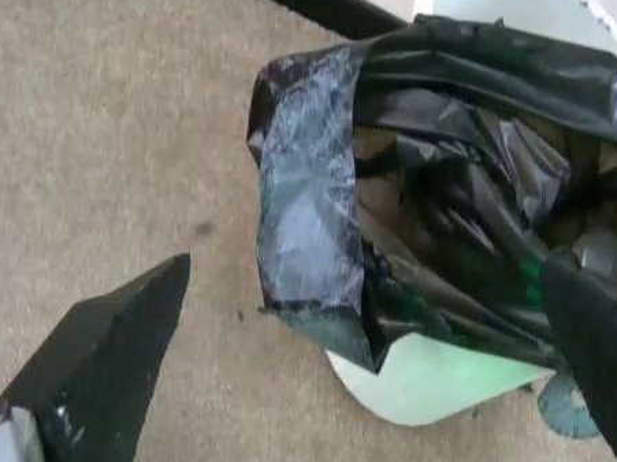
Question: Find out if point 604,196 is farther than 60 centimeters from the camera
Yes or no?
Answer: No.

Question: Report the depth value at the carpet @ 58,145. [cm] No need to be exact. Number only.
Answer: 44

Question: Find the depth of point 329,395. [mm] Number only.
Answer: 416

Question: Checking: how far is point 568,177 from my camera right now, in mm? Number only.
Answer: 262

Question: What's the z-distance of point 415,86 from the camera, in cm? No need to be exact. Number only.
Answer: 25

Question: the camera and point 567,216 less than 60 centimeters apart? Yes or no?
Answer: Yes.

